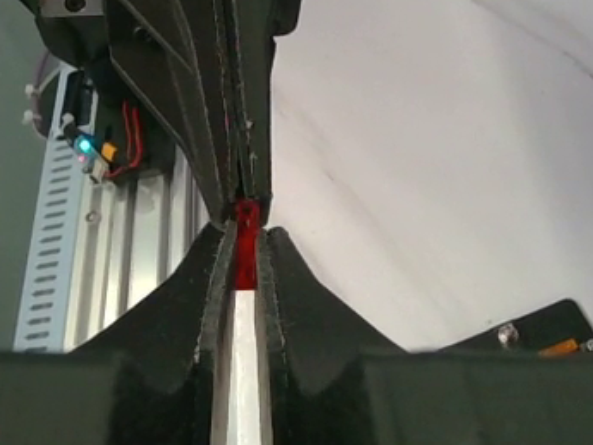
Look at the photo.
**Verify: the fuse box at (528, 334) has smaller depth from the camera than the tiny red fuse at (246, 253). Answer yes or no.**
no

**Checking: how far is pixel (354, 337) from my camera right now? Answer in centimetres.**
8.7 cm

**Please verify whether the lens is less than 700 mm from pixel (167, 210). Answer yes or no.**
yes

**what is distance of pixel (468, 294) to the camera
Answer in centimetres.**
41.1 cm

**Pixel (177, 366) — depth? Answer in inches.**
2.9 in

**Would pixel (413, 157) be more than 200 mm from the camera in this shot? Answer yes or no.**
yes

